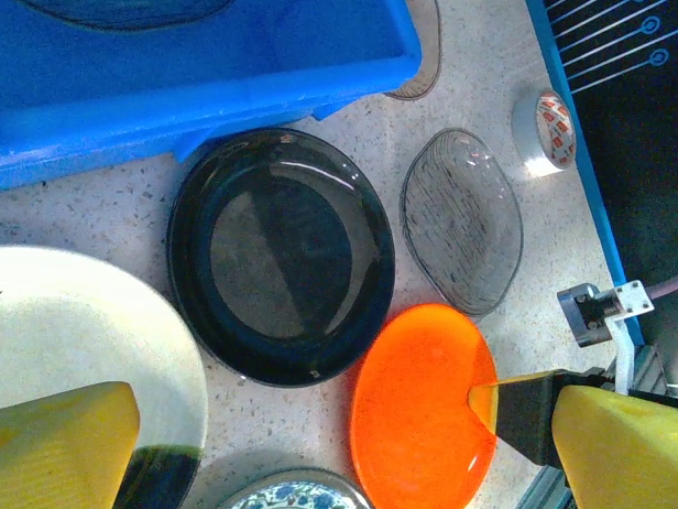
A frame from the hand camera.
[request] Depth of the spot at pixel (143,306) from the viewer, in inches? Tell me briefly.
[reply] Its depth is about 7.8 in.
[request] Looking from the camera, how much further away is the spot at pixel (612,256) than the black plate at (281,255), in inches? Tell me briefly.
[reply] 12.5 in more distance.
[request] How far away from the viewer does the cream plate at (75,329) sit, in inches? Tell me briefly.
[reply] Somewhere near 7.6 in.
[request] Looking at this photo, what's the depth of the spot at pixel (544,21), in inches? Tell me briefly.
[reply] 21.0 in or so.
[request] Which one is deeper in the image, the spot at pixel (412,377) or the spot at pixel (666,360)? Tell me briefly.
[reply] I'd go with the spot at pixel (666,360).
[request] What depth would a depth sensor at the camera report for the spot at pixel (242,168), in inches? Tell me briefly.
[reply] About 9.6 in.
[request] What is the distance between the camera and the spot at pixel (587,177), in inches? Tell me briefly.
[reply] The camera is 21.7 in from the spot at pixel (587,177).
